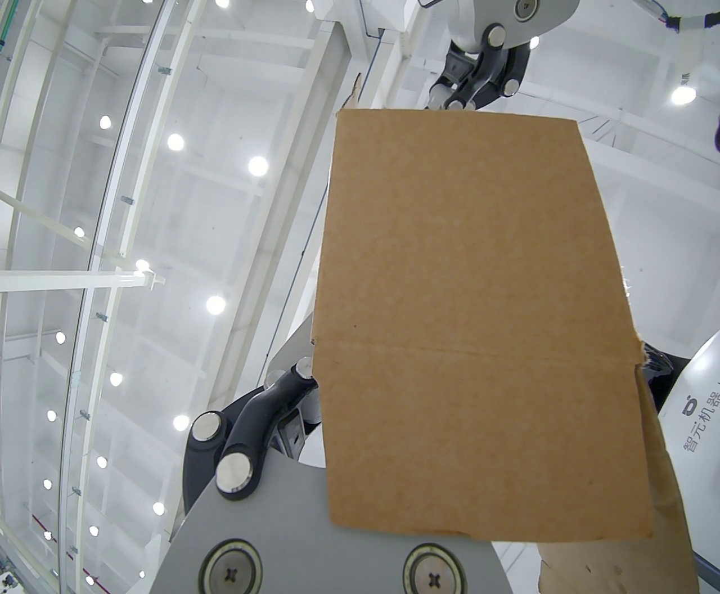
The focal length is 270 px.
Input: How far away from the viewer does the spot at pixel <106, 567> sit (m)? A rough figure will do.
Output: Its depth is about 4.4 meters.
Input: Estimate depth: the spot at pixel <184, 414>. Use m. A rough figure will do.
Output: About 4.2 meters from the camera.
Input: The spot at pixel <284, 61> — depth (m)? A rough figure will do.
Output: Its depth is about 3.0 meters.
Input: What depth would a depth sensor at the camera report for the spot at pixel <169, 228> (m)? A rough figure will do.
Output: It's about 3.7 meters away.
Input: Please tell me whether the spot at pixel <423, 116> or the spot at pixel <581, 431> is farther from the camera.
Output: Farther: the spot at pixel <423, 116>
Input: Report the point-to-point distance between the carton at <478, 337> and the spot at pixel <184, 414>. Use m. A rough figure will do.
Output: It's about 5.2 meters.
